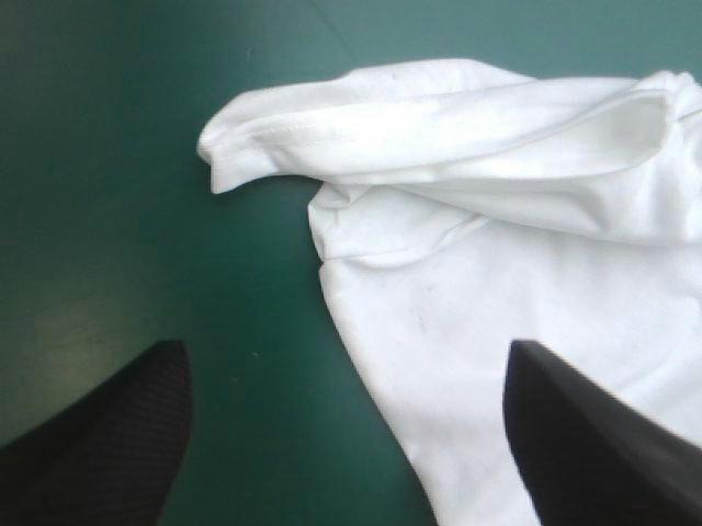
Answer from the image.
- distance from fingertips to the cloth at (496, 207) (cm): 14.3
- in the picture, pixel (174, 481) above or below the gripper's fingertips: below
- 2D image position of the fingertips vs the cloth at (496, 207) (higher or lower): lower
